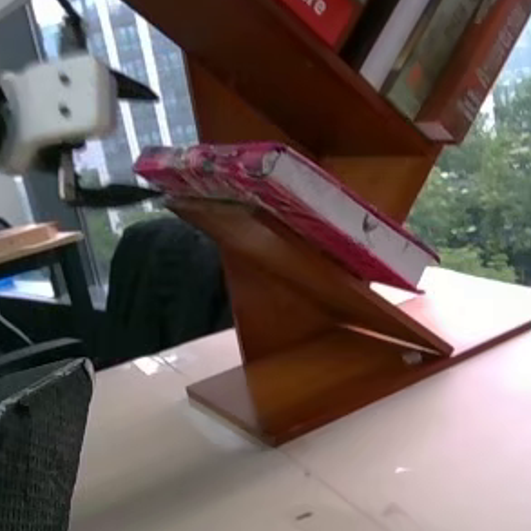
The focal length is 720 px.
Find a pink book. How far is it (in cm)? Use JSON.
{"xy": [285, 205], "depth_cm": 45.7}
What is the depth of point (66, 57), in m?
0.43
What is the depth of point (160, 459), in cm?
54.2
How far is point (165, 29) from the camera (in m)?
0.58
